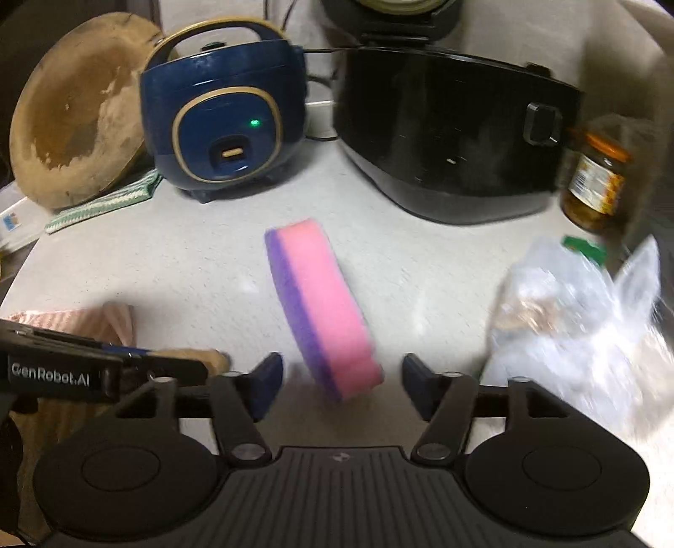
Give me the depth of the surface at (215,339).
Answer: 8.7 in
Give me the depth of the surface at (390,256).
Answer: 11.1 in
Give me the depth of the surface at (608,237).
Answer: 11.7 in
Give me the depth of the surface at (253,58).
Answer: 10.3 in
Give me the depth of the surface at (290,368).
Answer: 8.0 in
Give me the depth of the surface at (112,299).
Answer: 9.9 in
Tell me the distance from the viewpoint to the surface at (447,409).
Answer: 2.8 in
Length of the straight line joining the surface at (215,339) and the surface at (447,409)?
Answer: 7.6 in
